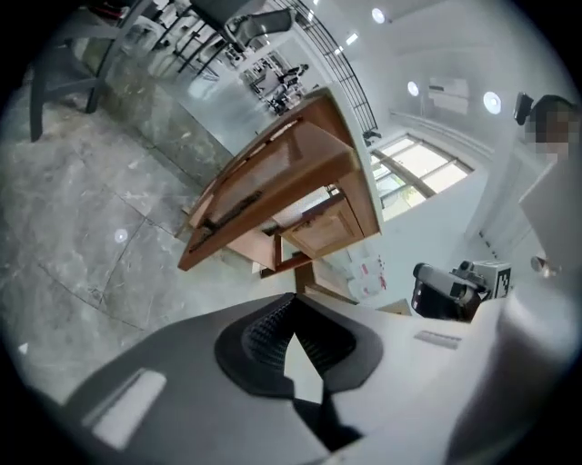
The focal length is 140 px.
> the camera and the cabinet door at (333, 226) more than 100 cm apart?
no
